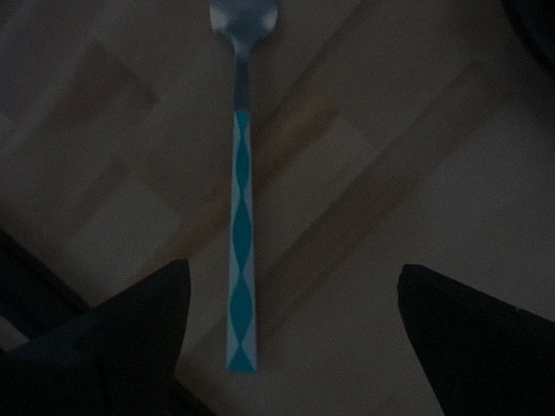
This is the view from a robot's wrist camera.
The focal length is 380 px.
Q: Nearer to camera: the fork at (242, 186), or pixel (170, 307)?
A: Pretty sure it's pixel (170, 307).
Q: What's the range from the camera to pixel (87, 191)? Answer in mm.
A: It's roughly 173 mm from the lens.
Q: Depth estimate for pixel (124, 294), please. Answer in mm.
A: 80 mm from the camera.
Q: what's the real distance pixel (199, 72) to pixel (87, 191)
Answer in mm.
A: About 77 mm, straight-line.
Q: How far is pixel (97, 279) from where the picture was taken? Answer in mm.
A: Estimated at 180 mm.
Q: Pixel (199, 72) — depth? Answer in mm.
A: The camera is 161 mm from pixel (199, 72).
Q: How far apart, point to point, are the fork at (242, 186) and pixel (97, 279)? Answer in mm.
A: Estimated: 88 mm.
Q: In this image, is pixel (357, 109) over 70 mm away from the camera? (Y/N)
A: Y.
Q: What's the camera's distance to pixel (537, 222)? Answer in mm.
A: Estimated at 166 mm.
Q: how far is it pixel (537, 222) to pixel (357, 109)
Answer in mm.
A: Roughly 92 mm in a straight line.
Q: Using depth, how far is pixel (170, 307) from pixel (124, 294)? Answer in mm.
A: The distance is about 12 mm.
